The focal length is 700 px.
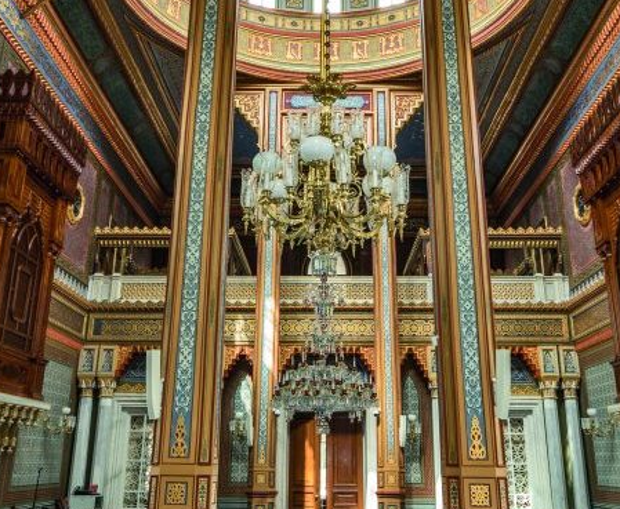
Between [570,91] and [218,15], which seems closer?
[218,15]

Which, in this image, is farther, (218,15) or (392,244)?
(392,244)

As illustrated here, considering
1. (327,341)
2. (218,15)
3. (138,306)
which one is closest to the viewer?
(218,15)

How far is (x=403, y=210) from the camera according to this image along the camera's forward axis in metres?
6.86

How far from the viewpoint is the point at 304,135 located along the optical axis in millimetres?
7017

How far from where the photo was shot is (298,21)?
47.0 ft

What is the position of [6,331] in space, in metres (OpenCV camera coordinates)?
(-3.70, 0.92, 8.75)

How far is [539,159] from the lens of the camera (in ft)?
45.5

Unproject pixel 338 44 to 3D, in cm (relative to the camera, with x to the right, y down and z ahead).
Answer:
(61, -439, 1425)

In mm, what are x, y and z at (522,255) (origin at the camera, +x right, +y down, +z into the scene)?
(4777, 20, 15593)

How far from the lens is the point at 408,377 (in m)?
13.7

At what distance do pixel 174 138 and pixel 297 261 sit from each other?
15.3 ft

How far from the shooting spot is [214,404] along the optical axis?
221 inches

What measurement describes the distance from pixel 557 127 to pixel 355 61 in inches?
166

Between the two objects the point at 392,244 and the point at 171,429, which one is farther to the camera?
the point at 392,244

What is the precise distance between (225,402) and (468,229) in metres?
8.91

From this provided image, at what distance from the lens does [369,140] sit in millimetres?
13530

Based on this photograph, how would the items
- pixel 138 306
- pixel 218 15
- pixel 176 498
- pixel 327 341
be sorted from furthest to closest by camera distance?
pixel 138 306 → pixel 327 341 → pixel 218 15 → pixel 176 498

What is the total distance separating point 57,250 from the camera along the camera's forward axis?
10122 millimetres

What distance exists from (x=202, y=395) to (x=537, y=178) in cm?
1063

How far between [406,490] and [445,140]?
8.48 metres

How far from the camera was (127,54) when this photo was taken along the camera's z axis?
11.9m

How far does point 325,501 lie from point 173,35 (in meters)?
9.38
